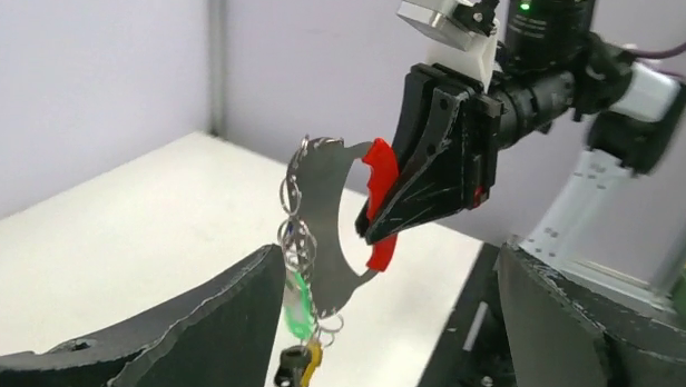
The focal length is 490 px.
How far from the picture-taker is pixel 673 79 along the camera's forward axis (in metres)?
0.49

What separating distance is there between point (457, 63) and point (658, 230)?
0.69 metres

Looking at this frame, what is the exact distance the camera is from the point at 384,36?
0.89 m

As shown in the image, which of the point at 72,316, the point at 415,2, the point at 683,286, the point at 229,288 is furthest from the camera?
the point at 683,286

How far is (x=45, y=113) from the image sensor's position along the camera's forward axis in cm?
82.1

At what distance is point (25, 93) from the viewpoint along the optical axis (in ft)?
2.56

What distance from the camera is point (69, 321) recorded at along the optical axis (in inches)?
26.58

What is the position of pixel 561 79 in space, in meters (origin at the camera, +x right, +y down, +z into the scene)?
(0.176, -0.092, 0.371)

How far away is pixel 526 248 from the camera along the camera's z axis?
64.0 centimetres

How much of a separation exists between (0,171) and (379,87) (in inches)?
24.98

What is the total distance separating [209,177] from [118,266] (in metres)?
0.28

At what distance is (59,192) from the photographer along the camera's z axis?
0.90 m

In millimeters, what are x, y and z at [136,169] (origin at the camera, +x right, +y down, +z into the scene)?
(-401, -47, 998)

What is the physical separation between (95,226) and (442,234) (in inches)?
23.81

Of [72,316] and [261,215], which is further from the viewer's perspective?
[261,215]

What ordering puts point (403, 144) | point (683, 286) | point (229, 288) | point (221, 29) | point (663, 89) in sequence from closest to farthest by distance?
1. point (229, 288)
2. point (403, 144)
3. point (663, 89)
4. point (683, 286)
5. point (221, 29)

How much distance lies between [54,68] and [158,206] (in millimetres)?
270

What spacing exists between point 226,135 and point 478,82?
3.142 feet

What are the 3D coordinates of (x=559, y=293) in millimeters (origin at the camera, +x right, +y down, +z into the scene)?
(46, 21, 97)

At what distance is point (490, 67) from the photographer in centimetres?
31.8

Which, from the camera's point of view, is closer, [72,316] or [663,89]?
[663,89]

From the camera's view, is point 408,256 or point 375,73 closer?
point 408,256

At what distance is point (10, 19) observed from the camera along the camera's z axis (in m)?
0.73
